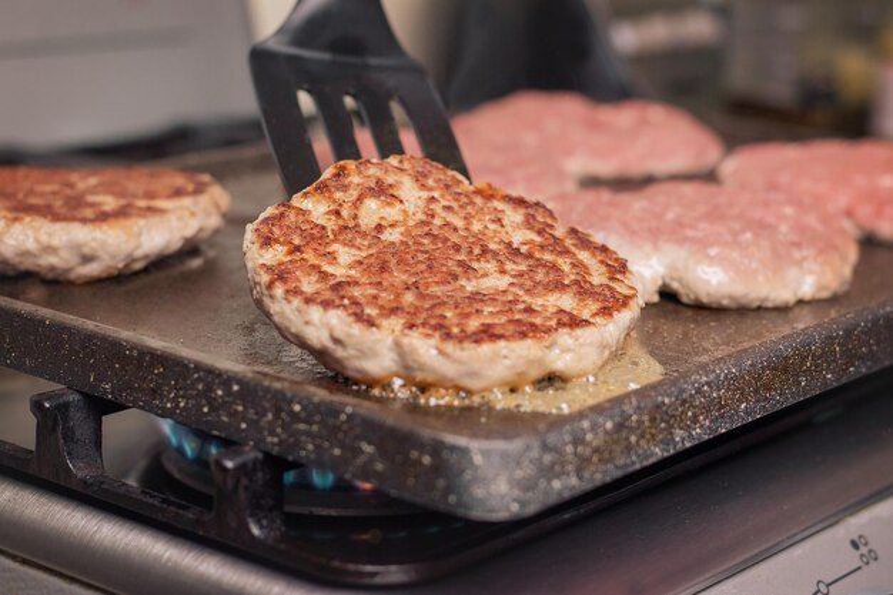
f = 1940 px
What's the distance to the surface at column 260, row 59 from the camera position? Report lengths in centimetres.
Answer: In camera coordinates, the surface at column 260, row 59 has a depth of 62.8 cm.
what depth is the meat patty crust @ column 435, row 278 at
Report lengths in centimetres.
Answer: The distance from the camera to the meat patty crust @ column 435, row 278 is 51.2 cm.
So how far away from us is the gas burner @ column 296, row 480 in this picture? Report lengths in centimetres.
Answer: The z-distance from the camera to the gas burner @ column 296, row 480 is 55.1 cm.
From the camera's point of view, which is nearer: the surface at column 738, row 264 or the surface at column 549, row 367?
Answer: Checking the surface at column 738, row 264 against the surface at column 549, row 367, the one with less depth is the surface at column 549, row 367.
